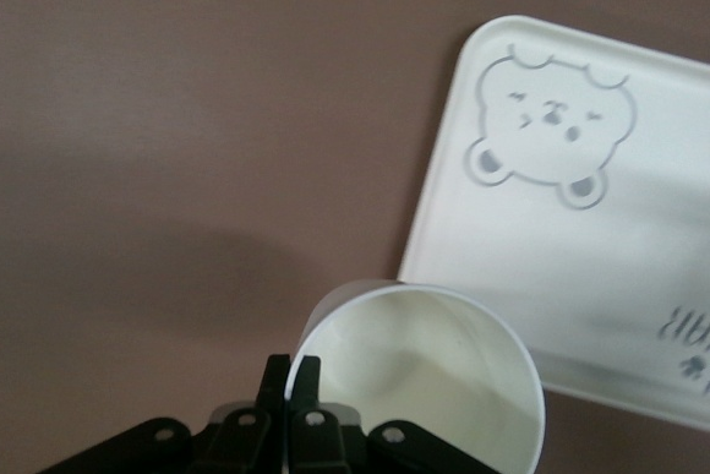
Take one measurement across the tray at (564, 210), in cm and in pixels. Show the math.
Real span ≈ 22.3 cm
Opposite edges: (544, 386), (635, 45)
Span in the image = sqrt((635 - 544)^2 + (386 - 45)^2) = 353 px
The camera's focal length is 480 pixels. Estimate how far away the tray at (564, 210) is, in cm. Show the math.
Distance from the camera = focal length * real span / span in the image = 480 * 22.3 / 353 = 30.3 cm
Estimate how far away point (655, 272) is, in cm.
30.9
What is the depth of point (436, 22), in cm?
30.2
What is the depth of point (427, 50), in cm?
30.3
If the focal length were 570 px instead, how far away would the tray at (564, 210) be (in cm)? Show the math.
Distance from the camera = focal length * real span / span in the image = 570 * 22.3 / 353 = 36.0 cm
